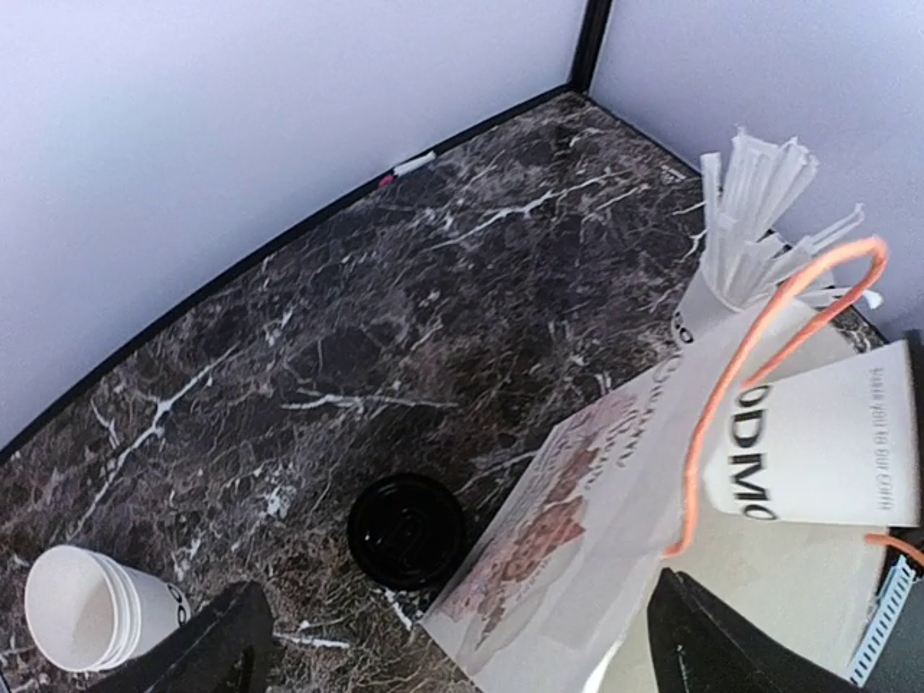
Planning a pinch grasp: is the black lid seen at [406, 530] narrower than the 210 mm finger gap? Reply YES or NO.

YES

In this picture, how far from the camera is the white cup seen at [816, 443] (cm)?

About 15.7 cm

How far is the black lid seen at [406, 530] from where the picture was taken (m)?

About 0.364 m

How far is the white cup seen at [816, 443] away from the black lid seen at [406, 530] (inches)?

About 11.5 in

